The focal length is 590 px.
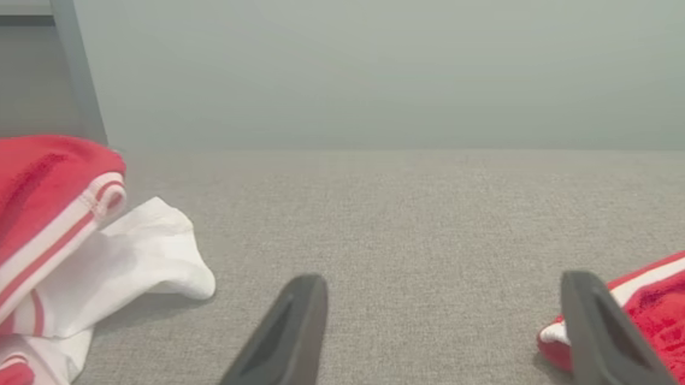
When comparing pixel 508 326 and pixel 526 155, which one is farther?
pixel 526 155

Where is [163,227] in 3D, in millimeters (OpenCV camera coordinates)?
(-93, 20, 336)

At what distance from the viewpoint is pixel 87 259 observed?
0.937 ft

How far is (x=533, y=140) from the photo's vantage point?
786mm

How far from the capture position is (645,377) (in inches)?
2.80

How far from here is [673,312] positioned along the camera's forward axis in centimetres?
21.9

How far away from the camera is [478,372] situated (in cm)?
24.3

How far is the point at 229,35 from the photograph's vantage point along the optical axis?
0.765 meters

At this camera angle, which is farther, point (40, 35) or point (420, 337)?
point (40, 35)

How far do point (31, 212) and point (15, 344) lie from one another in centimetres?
5.5

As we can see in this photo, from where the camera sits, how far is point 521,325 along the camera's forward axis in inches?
10.51

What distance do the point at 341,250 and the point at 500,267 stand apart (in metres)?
0.088

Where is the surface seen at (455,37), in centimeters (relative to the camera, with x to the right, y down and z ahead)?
(14.0, -19.1, 73.8)

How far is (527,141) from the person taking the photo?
78.6cm

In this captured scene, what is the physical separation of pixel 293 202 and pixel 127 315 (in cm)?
13.3

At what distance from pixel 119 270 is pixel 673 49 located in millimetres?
708

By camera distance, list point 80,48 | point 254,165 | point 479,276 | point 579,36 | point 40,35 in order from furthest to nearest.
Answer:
1. point 40,35
2. point 80,48
3. point 579,36
4. point 254,165
5. point 479,276

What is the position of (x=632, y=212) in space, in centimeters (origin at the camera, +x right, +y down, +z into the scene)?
(18.6, 1.1, 35.7)

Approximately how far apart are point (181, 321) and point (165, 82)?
1.847 ft

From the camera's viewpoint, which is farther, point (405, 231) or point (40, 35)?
point (40, 35)

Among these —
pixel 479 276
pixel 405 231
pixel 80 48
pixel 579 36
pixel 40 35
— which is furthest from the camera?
pixel 40 35

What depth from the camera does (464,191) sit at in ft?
1.303

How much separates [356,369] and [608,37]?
2.070 feet
